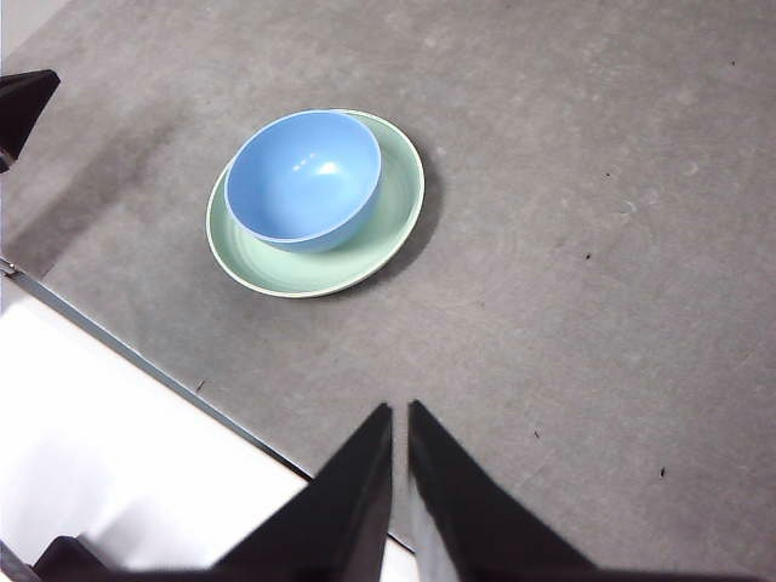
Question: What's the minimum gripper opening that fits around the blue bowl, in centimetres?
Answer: approx. 12.7 centimetres

